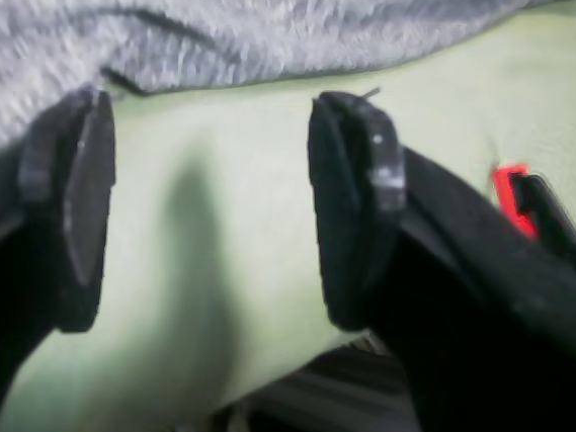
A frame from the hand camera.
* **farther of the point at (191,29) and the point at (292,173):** the point at (292,173)
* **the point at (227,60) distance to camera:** 168 mm
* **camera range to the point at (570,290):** 69 mm
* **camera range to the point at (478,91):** 246 mm
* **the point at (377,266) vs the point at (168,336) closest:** the point at (377,266)
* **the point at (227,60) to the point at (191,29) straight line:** 16 mm
